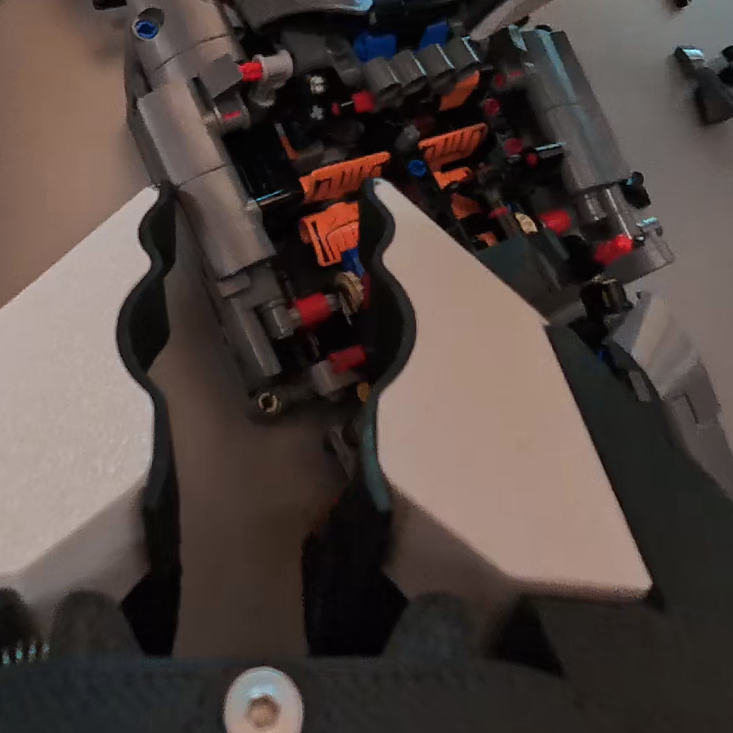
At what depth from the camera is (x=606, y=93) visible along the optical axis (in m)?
0.254

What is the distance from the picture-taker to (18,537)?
0.212 feet

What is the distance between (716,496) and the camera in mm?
79

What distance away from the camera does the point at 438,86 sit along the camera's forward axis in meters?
0.165

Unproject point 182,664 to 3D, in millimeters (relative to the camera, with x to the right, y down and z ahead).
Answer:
(-15, 23, 56)

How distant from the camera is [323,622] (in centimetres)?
17.4

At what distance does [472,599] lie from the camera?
0.232 feet

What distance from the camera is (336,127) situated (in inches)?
6.43

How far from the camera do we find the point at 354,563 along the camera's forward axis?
0.179 m

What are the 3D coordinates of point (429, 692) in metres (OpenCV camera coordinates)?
(0.004, 0.024, 0.056)

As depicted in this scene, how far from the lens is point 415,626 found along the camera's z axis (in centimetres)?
6.4
